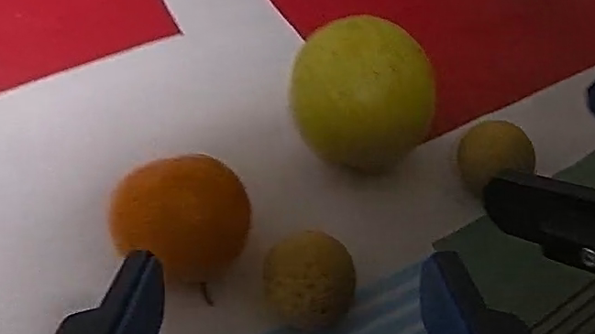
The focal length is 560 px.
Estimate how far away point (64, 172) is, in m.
0.19
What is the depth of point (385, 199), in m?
0.19
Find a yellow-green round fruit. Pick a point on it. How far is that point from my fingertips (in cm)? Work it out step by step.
Where the fingertips would meet: at (291, 265), depth ≈ 13.1 cm
Yellow-green round fruit: at (361, 89), depth ≈ 16.9 cm
Ahead = object depth - fingertip depth = 16.9 - 13.1 = 3.8 cm
Right of the fingertips ≈ 2.1 cm
Down from the fingertips ≈ -4.4 cm
Distance = sqrt(ahead^2 + right^2 + down^2) = sqrt(3.8^2 + 2.1^2 + (-4.4)^2) = 6.2 cm
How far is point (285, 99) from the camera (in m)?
0.22
